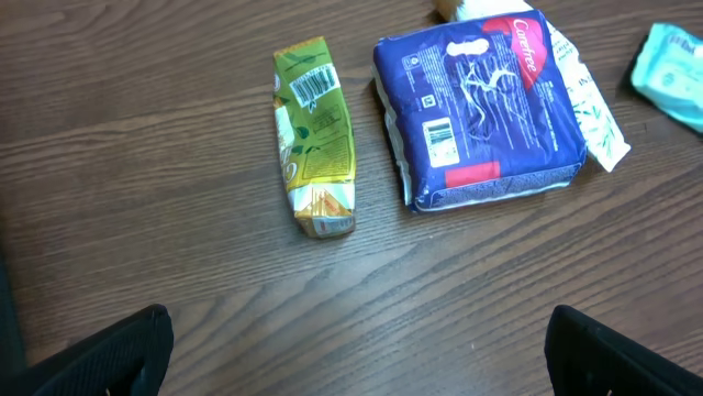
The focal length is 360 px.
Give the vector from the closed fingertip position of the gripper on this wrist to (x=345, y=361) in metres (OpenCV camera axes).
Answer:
(-0.004, 0.080, 0.153)

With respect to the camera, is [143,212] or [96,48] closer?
[143,212]

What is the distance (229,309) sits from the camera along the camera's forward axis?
0.254m

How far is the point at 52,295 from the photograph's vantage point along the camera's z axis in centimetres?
25.1

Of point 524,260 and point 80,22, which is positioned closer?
point 524,260

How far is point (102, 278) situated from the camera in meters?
0.256

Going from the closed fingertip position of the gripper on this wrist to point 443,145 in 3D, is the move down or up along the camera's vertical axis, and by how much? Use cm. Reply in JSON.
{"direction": "up", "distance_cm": 6.9}

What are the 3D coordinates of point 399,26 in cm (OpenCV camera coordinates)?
(4.4, -16.1, 33.3)

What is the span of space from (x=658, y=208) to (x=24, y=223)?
50.1cm

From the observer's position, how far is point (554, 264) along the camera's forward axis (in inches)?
10.86

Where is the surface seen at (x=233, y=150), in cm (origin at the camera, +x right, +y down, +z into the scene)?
(-9.7, -3.9, 29.0)

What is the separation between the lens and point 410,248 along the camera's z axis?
274 millimetres

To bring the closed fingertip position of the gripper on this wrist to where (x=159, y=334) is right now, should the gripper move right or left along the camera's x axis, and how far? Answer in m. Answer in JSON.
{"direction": "left", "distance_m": 0.045}

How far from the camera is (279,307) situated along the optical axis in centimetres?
25.7

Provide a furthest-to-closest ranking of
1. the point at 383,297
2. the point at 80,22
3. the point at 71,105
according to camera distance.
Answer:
1. the point at 80,22
2. the point at 71,105
3. the point at 383,297

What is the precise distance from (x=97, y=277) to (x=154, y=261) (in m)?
0.041

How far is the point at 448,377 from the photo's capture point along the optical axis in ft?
0.817

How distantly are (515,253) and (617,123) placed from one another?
6.30 inches

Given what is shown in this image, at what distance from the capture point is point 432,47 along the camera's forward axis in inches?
9.90

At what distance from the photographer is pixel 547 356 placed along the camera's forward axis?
86 mm

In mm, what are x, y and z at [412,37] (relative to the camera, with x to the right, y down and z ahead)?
(43, -116, 257)

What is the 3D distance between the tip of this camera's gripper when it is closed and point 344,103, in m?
0.171

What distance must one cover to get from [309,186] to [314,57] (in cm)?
9.0

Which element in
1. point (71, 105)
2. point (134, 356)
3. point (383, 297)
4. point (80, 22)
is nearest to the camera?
point (134, 356)

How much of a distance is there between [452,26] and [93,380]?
0.273 meters

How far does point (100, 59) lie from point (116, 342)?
0.329 metres
